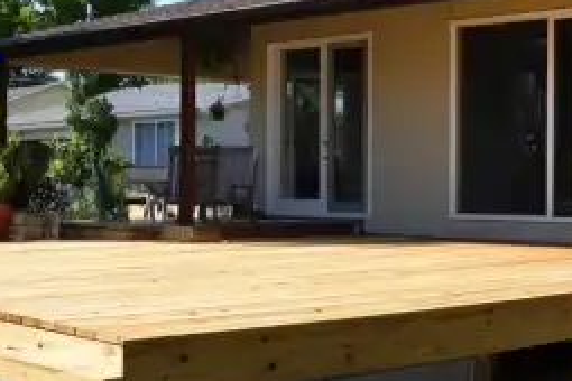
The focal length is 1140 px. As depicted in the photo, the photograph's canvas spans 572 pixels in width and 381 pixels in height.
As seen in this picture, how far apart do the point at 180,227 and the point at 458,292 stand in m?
4.89

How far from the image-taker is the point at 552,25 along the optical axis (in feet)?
31.0

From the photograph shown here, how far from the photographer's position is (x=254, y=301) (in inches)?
211

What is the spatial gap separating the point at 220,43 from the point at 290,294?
7019 millimetres

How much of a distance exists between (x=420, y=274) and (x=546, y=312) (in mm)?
1166

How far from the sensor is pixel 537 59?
31.5 feet

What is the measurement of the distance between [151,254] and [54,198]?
4031mm

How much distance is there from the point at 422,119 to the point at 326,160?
135 cm

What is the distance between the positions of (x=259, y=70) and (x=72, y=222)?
258 centimetres

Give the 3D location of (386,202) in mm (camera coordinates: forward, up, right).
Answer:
(10760, -115, 943)

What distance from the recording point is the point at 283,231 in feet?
34.4

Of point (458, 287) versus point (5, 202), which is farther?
point (5, 202)

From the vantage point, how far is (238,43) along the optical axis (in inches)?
485

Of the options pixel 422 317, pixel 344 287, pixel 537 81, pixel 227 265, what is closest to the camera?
pixel 422 317

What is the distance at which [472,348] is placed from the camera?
5.23 meters

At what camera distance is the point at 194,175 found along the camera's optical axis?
10.5m

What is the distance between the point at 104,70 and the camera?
610 inches

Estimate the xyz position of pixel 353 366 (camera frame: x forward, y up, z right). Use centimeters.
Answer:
(476, -73, 28)

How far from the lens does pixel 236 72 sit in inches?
533

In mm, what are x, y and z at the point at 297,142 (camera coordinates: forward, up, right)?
(11738, 496, 112)

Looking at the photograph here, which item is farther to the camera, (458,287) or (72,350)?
(458,287)

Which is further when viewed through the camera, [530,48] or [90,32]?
[90,32]

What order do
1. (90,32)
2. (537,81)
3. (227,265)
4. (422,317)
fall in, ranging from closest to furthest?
(422,317) < (227,265) < (537,81) < (90,32)
